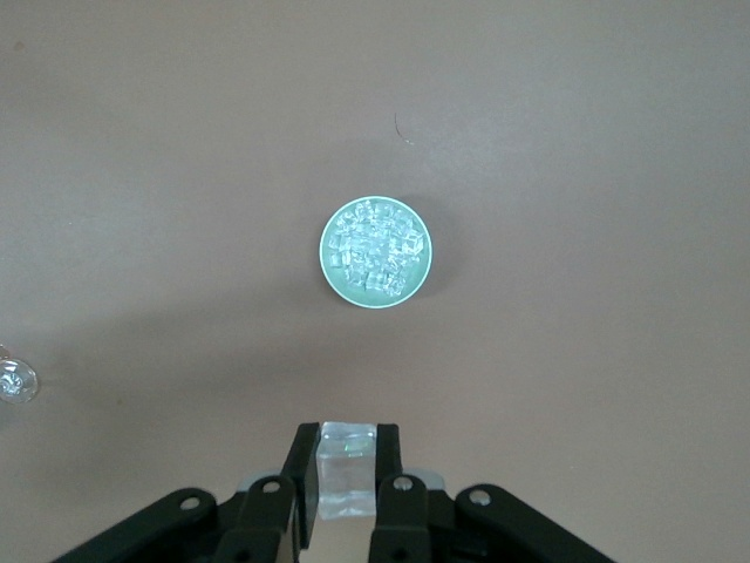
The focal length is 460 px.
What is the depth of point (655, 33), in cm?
52.9
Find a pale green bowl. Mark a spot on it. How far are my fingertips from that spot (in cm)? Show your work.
Where the fingertips would meet: pixel (347, 448), depth: about 16.4 cm
Pale green bowl: pixel (325, 252), depth: about 55.0 cm
Forward = object depth - fingertip depth = 55.0 - 16.4 = 38.6 cm
Right of the fingertips: about -5.3 cm
Down from the fingertips: about -9.7 cm
Straight-line distance = sqrt(forward^2 + right^2 + down^2) = sqrt(38.6^2 + (-5.3)^2 + (-9.7)^2) = 40.2 cm
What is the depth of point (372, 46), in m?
0.550
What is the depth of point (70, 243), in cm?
61.7
